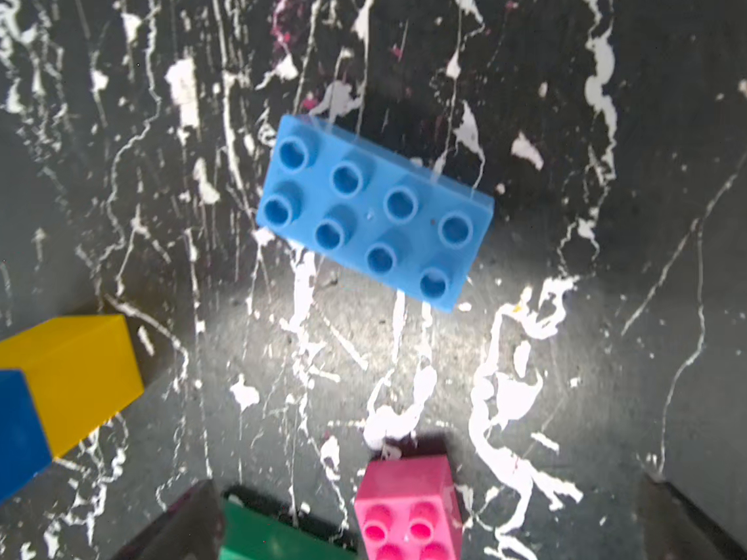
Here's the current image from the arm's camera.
how far sideways is the light blue brick at x=396, y=222 from the tool tip
(in centimetres)
Answer:
left by 1.1 cm
Say whether I should move up or down, in my camera's view, to point at the light blue brick at x=396, y=222.
Answer:
up
3 cm forward along the gripper axis — would that still leave it short of the yellow brick at x=72, y=356? (Y/N)
Answer:
Y
would 9 cm of forward travel leave the gripper short of the light blue brick at x=396, y=222
(Y/N)
Answer:
N
Follow the gripper's pointing line: does it get within 5 cm of the yellow brick at x=72, y=356? (Y/N)
Answer:
N
